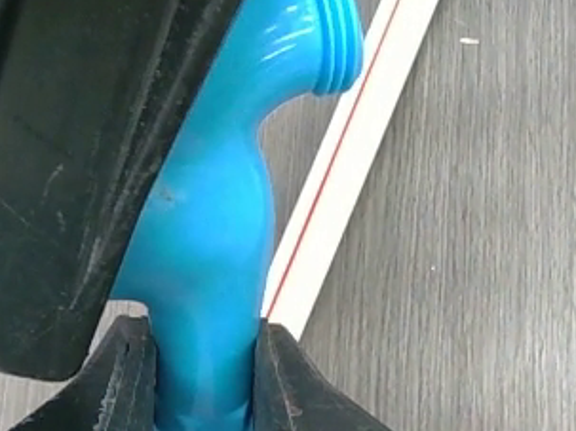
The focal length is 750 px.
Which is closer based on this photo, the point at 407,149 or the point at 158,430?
the point at 158,430

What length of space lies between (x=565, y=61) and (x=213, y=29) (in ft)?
0.996

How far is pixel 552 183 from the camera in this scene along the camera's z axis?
0.333m

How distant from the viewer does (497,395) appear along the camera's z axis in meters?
0.315

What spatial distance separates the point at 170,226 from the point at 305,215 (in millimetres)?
232

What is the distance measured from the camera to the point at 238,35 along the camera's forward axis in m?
0.104

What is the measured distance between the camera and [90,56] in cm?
7.9

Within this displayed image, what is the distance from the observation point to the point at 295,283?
332 millimetres

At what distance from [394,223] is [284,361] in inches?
9.49

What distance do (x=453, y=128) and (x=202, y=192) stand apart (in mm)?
265

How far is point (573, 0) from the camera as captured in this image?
35.4cm

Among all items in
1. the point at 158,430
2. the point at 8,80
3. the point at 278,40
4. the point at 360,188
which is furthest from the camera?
the point at 360,188

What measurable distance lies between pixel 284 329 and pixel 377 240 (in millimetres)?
219

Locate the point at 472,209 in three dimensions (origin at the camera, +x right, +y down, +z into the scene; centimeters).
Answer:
(8.2, -0.2, 34.1)

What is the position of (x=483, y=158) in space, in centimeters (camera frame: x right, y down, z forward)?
(8.8, -2.5, 34.6)

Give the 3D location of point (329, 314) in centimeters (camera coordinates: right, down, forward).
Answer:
(1.9, 4.6, 34.8)

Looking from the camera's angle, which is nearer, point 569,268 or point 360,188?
point 569,268

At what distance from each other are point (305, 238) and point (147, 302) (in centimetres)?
21.7

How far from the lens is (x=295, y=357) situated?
118mm

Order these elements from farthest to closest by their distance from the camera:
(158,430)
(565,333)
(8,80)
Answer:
(565,333)
(158,430)
(8,80)

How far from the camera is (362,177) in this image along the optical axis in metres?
0.346

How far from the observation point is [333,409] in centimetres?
9.6

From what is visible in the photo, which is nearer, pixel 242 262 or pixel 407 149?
pixel 242 262
